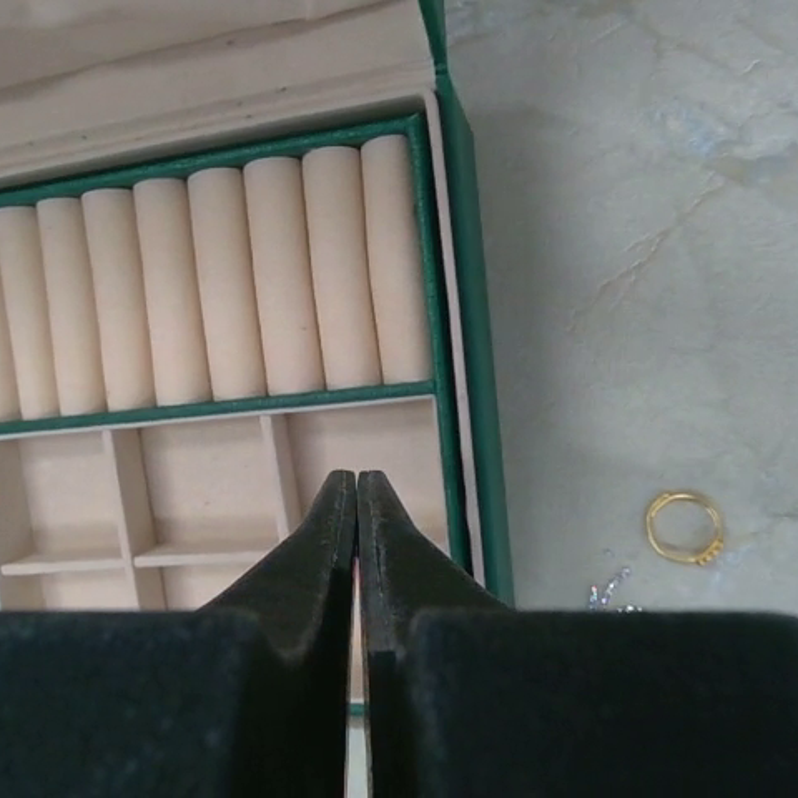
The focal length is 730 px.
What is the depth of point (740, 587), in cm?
22.4
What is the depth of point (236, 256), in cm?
19.4
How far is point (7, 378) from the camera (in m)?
0.215
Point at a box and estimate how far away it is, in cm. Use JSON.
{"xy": [30, 506], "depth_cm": 23.1}
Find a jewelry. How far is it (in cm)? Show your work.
Pixel: (695, 557)
Endpoints: (645, 527), (724, 527)
Size in pixels = 724 - 645 = 79 px
Physical size ≈ 2.3 cm
Depth = focal length × physical size / size in pixels = 730 × 2.3 / 79 = 21.3 cm
